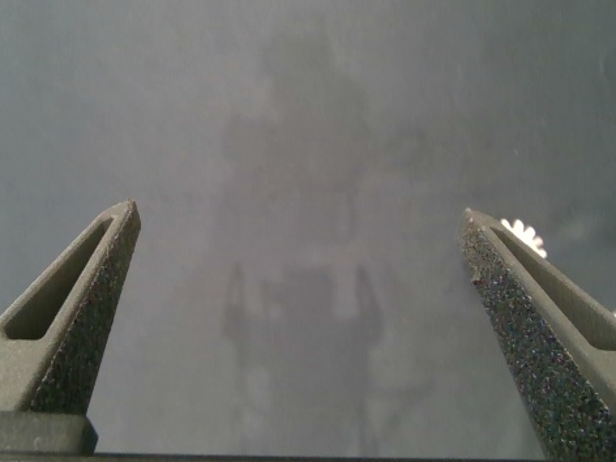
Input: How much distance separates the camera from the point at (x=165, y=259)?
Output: around 36.3 cm
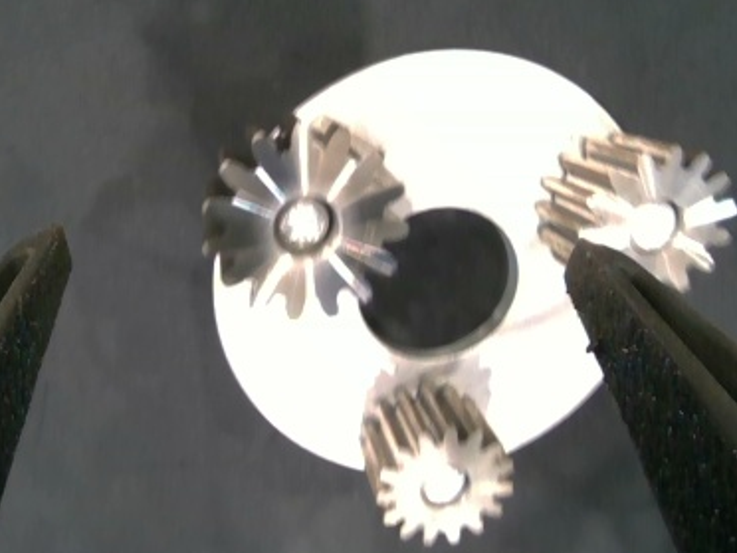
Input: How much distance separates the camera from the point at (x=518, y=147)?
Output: around 19.2 cm
